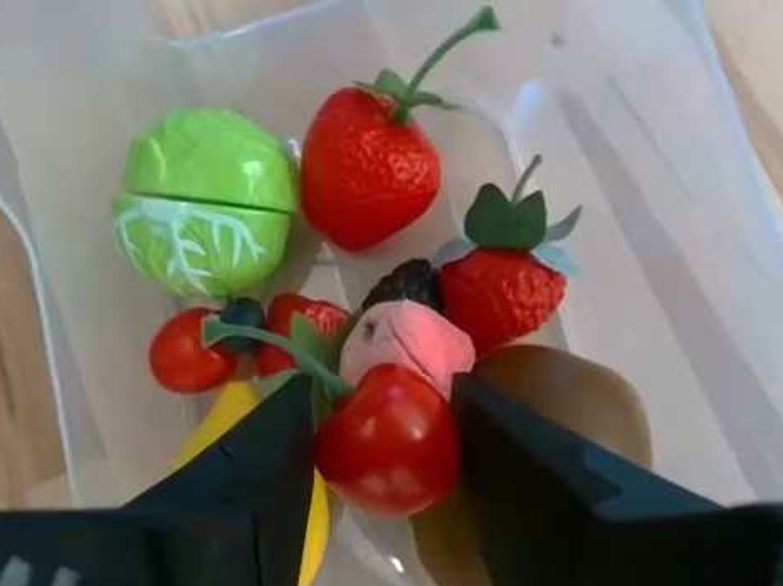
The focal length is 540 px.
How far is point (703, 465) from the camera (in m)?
0.168
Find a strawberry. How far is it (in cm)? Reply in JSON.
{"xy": [504, 271], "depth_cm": 13.4}
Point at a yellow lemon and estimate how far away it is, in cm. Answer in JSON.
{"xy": [232, 403], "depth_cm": 13.8}
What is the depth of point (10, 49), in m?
0.204
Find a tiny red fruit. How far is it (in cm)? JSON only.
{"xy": [190, 368], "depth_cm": 14.6}
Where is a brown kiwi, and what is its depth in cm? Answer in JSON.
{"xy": [553, 380], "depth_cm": 12.0}
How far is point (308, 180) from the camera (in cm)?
15.1
